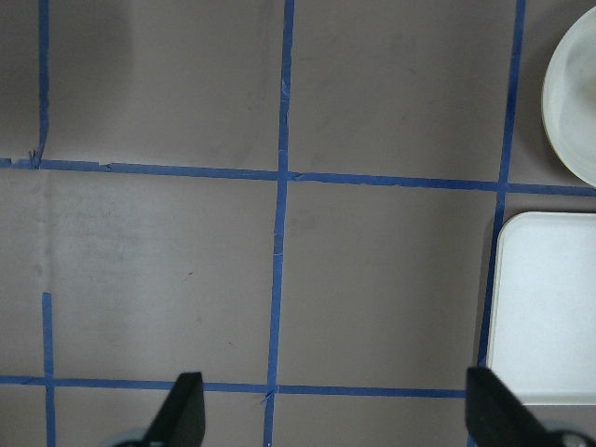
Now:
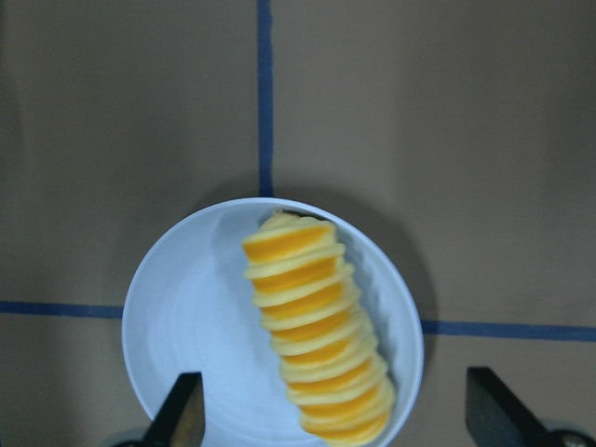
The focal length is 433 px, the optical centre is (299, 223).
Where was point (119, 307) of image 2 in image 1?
out of view
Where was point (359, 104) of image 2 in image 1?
[106, 21]
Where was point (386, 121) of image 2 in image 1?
[122, 33]
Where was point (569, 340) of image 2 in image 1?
[237, 178]
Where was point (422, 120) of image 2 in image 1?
[144, 34]
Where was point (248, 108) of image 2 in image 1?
[33, 17]
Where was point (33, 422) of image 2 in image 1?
out of view
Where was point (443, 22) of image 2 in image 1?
out of view
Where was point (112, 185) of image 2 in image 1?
out of view
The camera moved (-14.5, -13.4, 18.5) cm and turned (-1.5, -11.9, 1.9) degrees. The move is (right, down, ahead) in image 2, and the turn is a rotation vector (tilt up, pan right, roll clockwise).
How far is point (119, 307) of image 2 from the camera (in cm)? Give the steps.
In image 1: out of view, so can't triangulate
Depth: about 32.4 cm
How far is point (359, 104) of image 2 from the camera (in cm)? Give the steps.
In image 1: (106, 21)
Lens distortion: small
With the camera's turn undone = (106, 21) rotated by (1.5, 11.9, -1.9) degrees = (198, 26)
Disparity in x = 198 - 359 = -161 px
Pixels from centre = 198 - 299 = -101 px
Depth = (focal length * move right - pixels from centre * move ahead) / disparity = (433 * (-14.5) - (-101) * 18.5) / (-161) = (-6278.5 - (-1868.5)) / (-161) = -4410 / (-161) = 27.4 cm
